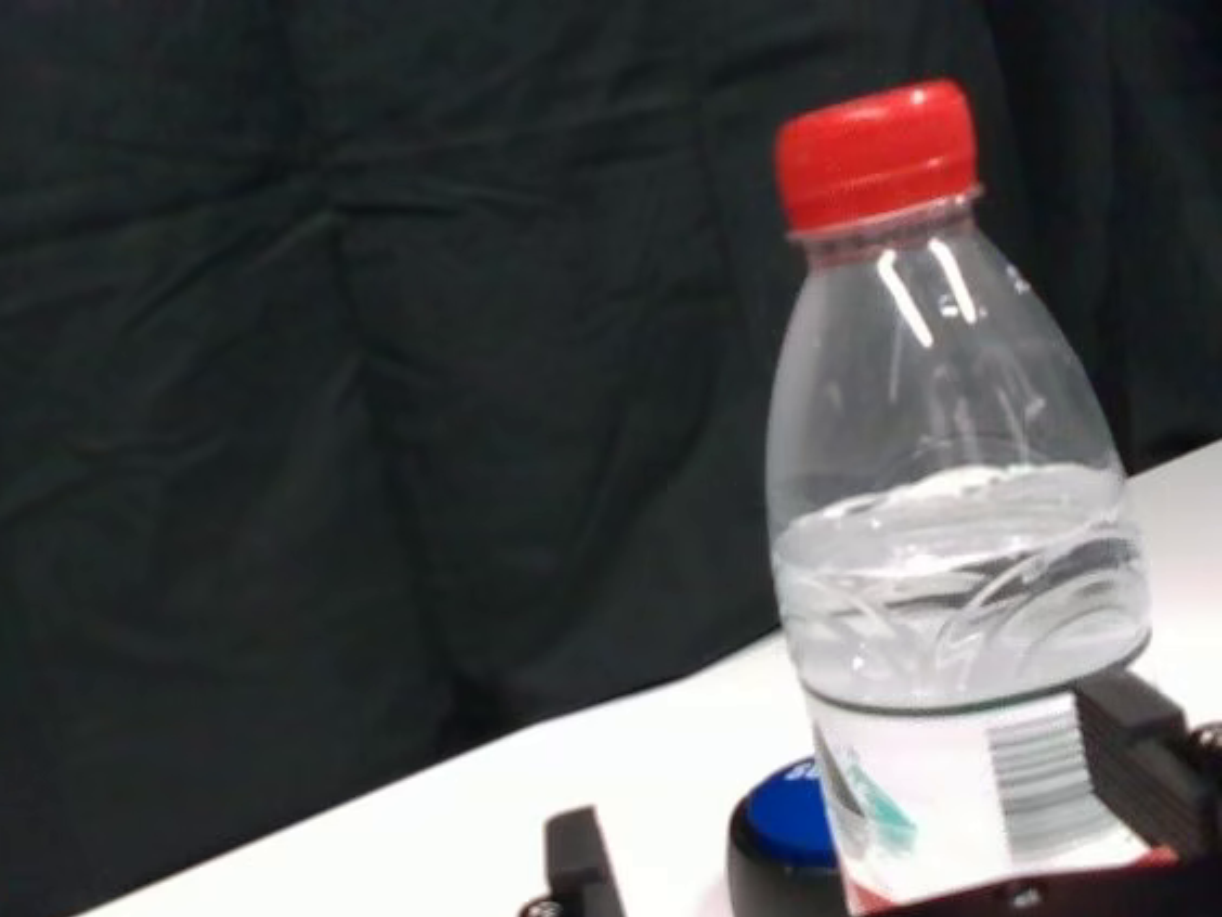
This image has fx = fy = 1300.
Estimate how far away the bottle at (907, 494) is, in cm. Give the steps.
Actual size ≈ 5.9 cm
Edges: (770, 521), (1117, 455)
Size in the image = √((1117 - 770)² + (521 - 455)²) = 353 px
Depth = focal length × actual size / size in the image = 1300 × 5.9 / 353 = 21.7 cm
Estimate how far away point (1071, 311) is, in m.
0.771
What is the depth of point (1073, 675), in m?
0.218
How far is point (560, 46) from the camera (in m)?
0.563
